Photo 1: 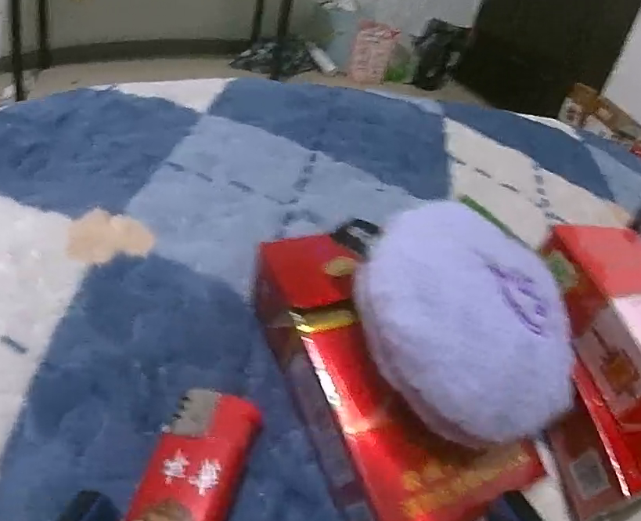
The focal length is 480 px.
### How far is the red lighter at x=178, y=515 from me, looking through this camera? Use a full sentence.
The z-distance from the camera to the red lighter at x=178, y=515 is 0.093 m.

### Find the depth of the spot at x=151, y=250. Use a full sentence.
The distance from the camera to the spot at x=151, y=250 is 0.157 m.

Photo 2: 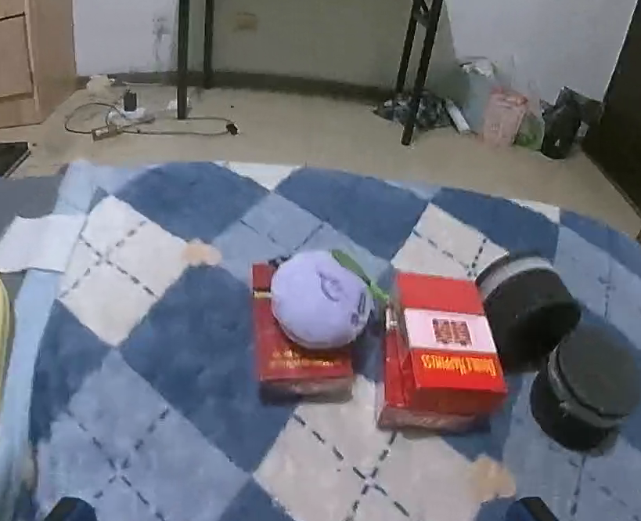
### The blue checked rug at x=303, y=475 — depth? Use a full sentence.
Relative to the camera, the blue checked rug at x=303, y=475 sits at a depth of 0.241 m.

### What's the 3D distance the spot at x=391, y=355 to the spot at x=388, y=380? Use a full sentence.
From the spot at x=391, y=355 to the spot at x=388, y=380 it is 0.018 m.

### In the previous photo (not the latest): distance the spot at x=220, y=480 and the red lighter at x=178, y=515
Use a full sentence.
The distance from the spot at x=220, y=480 to the red lighter at x=178, y=515 is 0.013 m.

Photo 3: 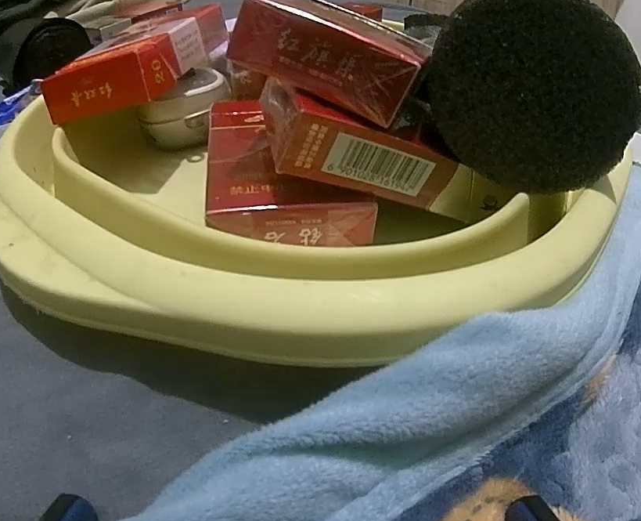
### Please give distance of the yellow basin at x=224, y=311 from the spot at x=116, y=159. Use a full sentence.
The vector from the yellow basin at x=224, y=311 to the spot at x=116, y=159 has a length of 0.132 m.

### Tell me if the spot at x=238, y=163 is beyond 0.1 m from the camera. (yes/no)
Yes

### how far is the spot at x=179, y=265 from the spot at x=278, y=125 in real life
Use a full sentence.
From the spot at x=278, y=125 to the spot at x=179, y=265 it is 0.056 m.

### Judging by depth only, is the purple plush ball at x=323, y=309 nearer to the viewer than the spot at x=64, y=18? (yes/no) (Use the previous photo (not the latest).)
Yes

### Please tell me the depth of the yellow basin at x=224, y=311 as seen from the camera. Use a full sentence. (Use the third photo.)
From the lens, the yellow basin at x=224, y=311 is about 0.095 m away.

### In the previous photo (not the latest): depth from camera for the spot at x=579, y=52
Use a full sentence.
In camera coordinates, the spot at x=579, y=52 has a depth of 1.902 m.

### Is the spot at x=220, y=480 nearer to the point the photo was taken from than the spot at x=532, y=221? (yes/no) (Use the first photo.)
Yes

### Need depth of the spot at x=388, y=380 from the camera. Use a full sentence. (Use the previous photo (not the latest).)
From where the picture was taken, the spot at x=388, y=380 is about 0.269 m away.

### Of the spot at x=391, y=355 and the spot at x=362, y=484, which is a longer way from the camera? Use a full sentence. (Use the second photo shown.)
Measured from the camera, the farther of the spot at x=391, y=355 and the spot at x=362, y=484 is the spot at x=391, y=355.

